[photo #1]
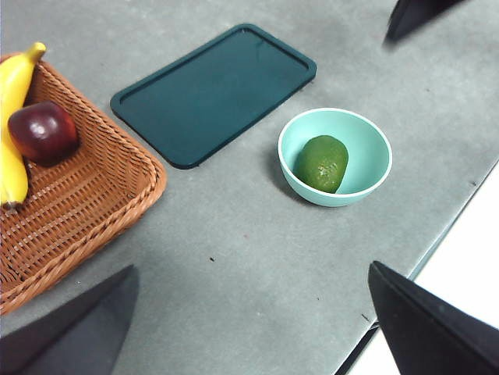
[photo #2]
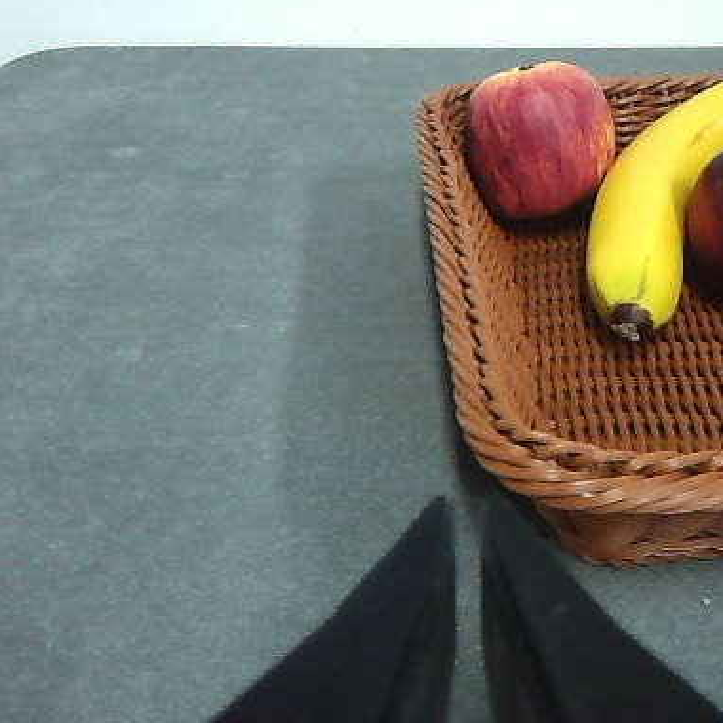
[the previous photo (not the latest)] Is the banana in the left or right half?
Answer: Left
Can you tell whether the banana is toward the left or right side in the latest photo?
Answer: Right
